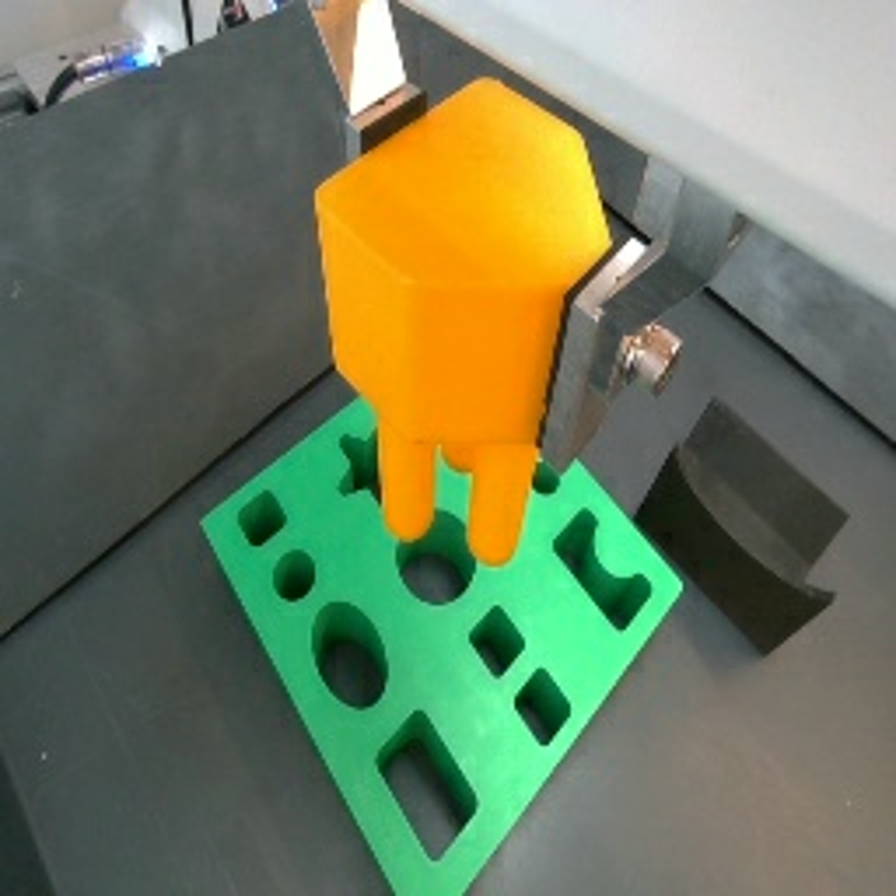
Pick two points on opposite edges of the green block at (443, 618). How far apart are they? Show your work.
Physical span ≈ 22.7 cm
Endpoints: (307, 726), (604, 493)
Apparent span = √((604 − 307)² + (726 − 493)²) = 377 px
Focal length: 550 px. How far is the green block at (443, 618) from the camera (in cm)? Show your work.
Depth = focal length × physical span / apparent span = 550 × 22.7 / 377 = 33.1 cm
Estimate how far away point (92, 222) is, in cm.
36.2
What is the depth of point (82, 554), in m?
0.379
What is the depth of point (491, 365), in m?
0.120
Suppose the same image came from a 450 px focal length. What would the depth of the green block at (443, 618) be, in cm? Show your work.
Depth = focal length × physical span / apparent span = 450 × 22.7 / 377 = 27.1 cm
